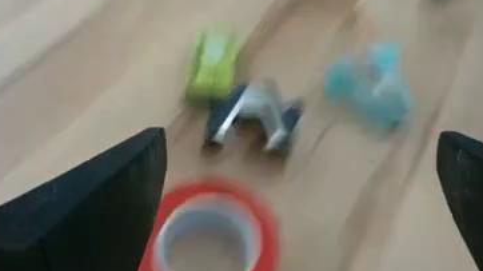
Ignoring sideways offset, the red tape roll near (x=204, y=248) is ahead of the fingertips along the approach axis by 2.9 inches.
With respect to the fingers, the red tape roll near (x=204, y=248) is located on the left.
